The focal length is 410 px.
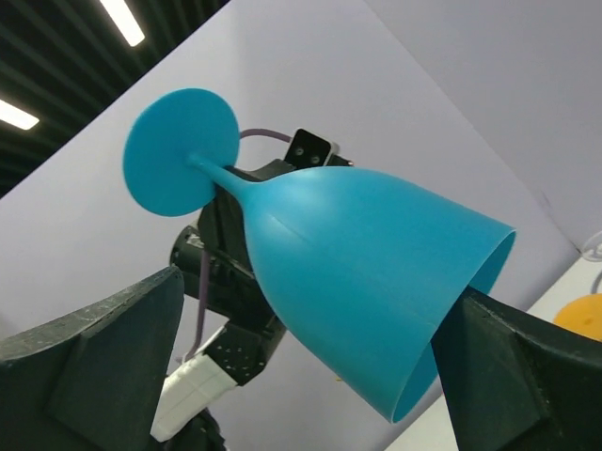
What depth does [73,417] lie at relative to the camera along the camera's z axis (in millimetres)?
79

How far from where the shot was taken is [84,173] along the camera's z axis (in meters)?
0.813

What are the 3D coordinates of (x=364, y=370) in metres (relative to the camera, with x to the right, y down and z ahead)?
(0.020, 0.046, 0.129)

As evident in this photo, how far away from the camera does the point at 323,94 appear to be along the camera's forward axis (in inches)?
33.86

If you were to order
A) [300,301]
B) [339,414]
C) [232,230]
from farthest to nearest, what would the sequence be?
[339,414]
[232,230]
[300,301]

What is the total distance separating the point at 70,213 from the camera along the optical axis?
2.661 ft

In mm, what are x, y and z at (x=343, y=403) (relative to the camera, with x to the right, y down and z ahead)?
(93, 387, 883)

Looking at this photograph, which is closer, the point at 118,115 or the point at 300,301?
the point at 300,301

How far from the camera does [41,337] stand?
0.083 metres

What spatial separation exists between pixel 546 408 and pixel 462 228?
0.064 m

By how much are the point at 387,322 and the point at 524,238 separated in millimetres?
934

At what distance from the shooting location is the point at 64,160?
2.659ft

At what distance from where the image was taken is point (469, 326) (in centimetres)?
10.5

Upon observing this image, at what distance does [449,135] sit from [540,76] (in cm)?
25.6

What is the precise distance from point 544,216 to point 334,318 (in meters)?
0.961

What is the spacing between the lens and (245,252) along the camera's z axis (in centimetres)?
29.0

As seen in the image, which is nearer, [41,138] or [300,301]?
[300,301]

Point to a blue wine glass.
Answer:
(356,254)
